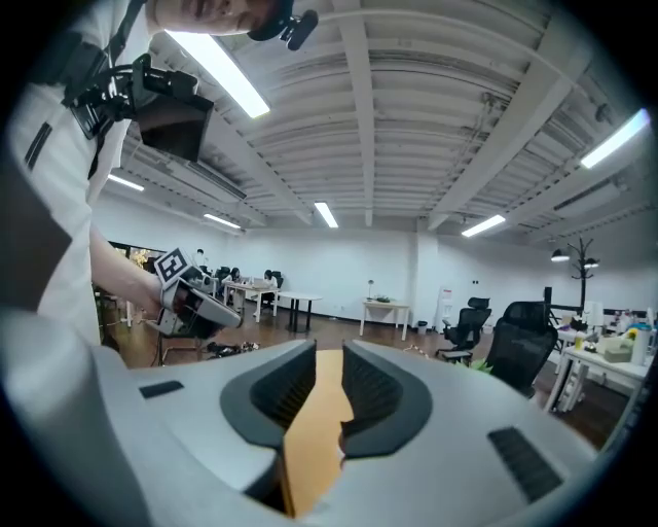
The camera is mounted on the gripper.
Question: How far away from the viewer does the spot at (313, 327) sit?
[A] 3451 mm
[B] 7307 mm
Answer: A

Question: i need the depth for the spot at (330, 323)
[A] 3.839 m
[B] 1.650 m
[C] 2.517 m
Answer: A

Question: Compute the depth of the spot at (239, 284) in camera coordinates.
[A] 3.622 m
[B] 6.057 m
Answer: A

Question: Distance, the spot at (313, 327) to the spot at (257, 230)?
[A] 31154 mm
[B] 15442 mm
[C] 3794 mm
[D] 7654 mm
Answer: C

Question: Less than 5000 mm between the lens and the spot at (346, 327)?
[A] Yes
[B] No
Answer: A

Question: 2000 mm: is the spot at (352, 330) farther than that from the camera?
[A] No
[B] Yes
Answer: B

